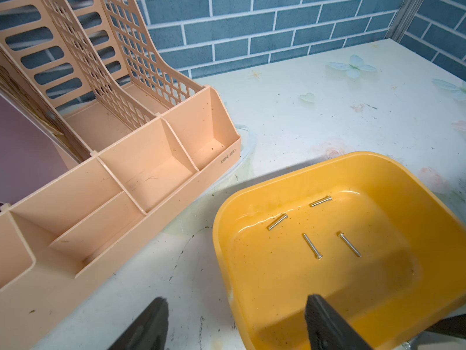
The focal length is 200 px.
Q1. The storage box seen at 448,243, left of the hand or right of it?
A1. It's right for the storage box seen at 448,243.

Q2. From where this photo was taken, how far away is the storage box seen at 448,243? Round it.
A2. Depth: 0.21 m.

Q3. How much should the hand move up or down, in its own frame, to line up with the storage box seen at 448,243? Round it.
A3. Move 0.05 m down.

